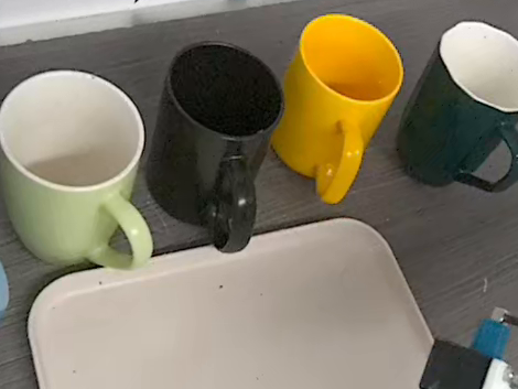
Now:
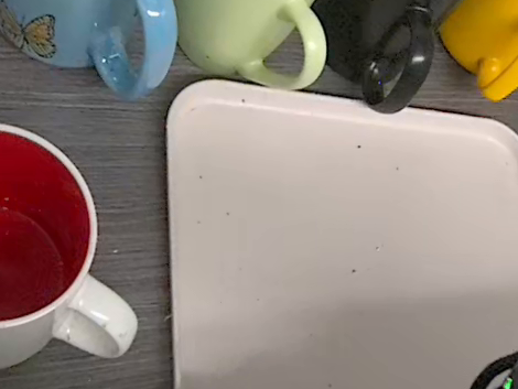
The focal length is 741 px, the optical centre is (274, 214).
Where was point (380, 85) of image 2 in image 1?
[224, 226]
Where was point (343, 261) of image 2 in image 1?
out of view
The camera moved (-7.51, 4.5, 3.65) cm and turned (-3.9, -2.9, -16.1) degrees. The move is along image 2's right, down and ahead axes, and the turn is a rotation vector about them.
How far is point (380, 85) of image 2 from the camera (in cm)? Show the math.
Same point in image 1: (224, 226)
Lens distortion: small, but non-square pixels can throw off triangulation
Estimated depth ≈ 47.2 cm
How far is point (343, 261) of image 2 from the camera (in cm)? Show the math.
Same point in image 1: out of view, so can't triangulate
Estimated depth ≈ 45.1 cm
